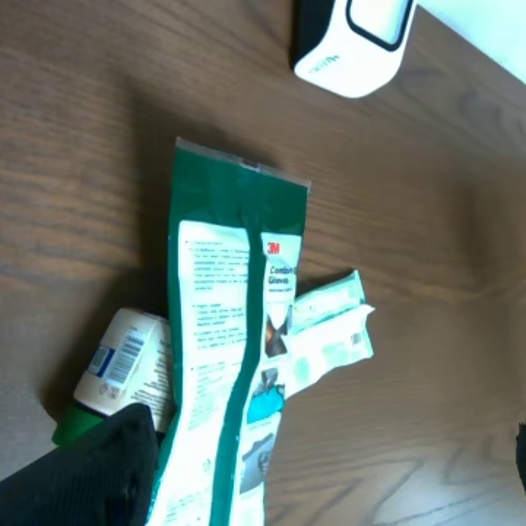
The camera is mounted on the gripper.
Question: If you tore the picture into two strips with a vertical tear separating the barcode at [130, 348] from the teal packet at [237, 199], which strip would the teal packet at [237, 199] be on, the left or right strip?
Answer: right

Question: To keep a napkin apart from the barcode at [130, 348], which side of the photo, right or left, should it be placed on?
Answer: right

